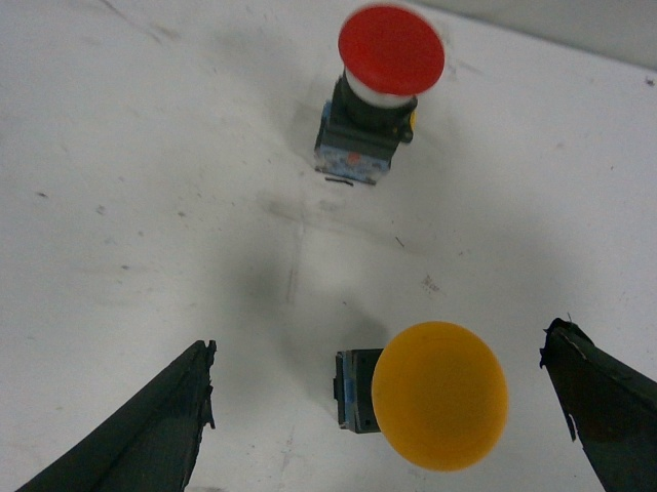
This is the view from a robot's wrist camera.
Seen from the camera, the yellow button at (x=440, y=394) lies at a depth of 11 centimetres.
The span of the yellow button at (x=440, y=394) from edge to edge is 4 centimetres.
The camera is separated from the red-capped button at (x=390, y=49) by 14 centimetres.
